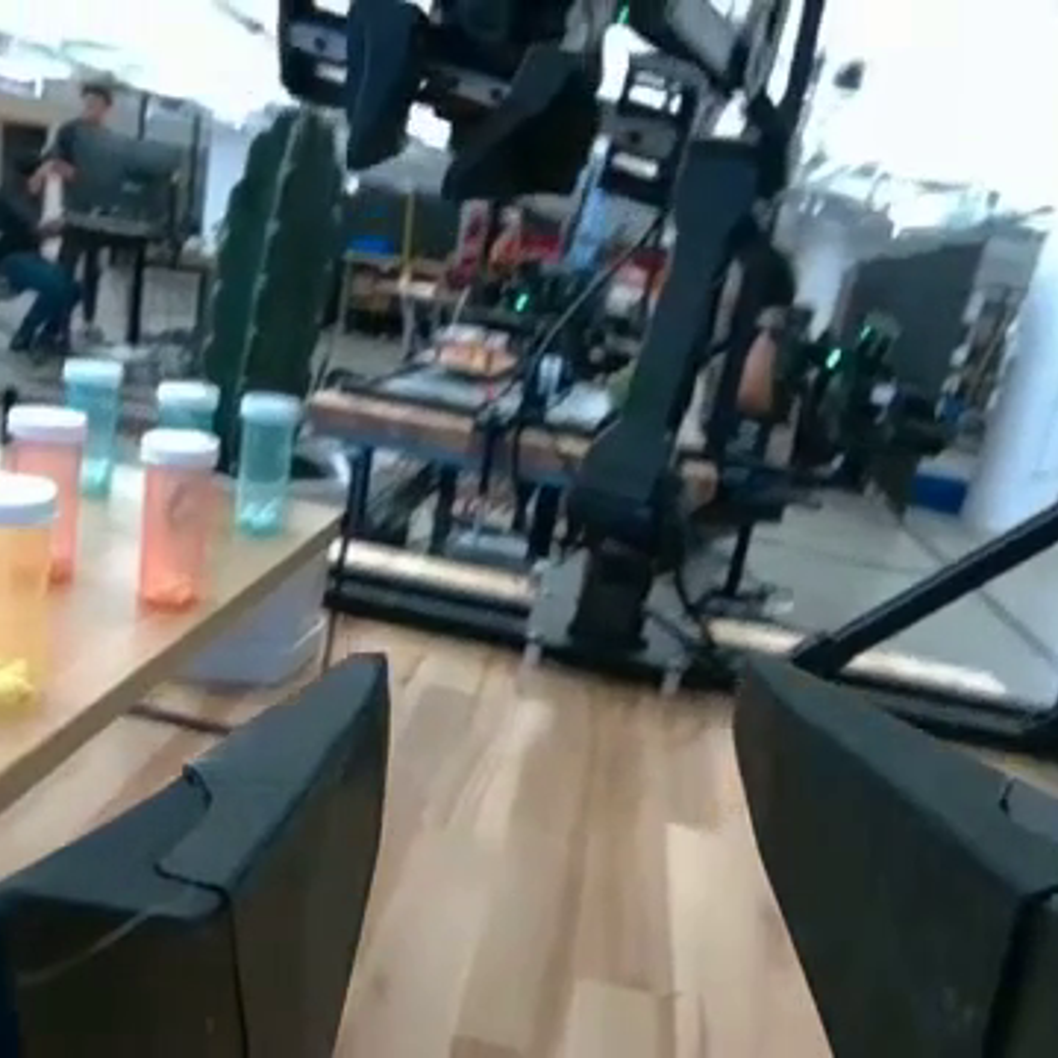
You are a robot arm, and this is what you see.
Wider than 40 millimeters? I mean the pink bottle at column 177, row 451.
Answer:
Nope
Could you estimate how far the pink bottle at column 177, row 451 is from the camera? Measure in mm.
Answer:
About 332 millimeters
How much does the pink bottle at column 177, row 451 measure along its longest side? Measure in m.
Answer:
About 0.064 meters
